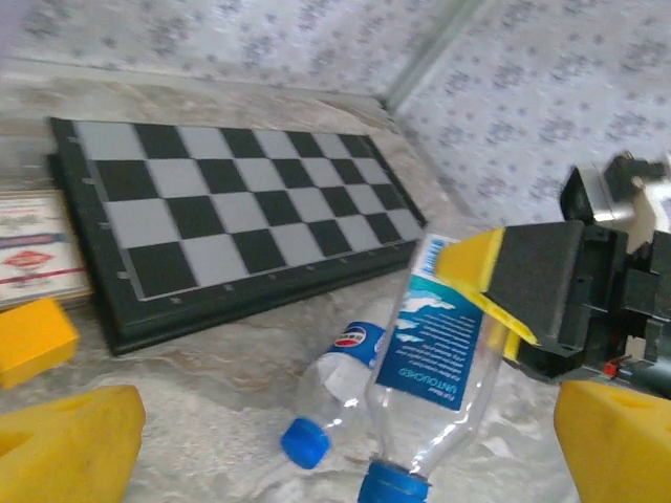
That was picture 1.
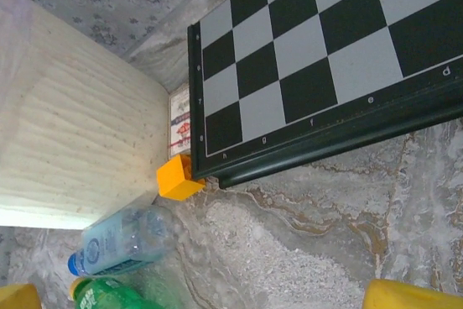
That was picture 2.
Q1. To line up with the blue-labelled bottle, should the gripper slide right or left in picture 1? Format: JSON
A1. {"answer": "right"}

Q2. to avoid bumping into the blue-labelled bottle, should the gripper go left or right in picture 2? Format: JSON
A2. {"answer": "right"}

